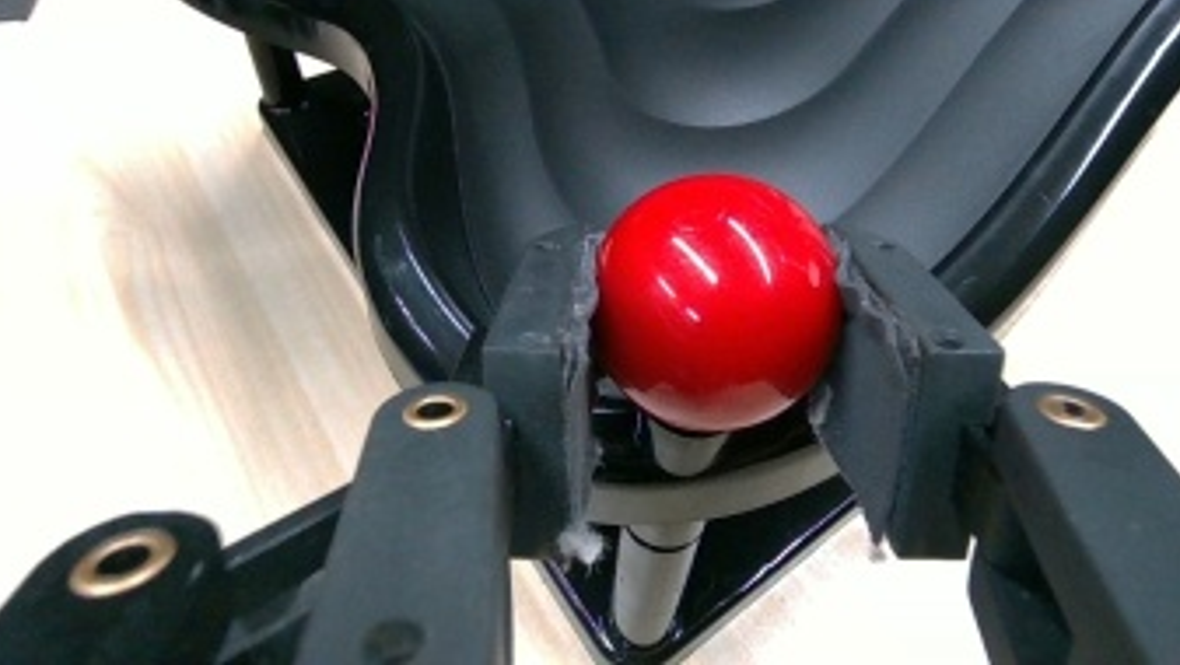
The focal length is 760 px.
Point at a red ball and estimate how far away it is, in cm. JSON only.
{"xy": [719, 306], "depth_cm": 8.4}
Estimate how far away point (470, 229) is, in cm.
16.0
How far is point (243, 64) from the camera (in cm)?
35.0
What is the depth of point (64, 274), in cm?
26.2
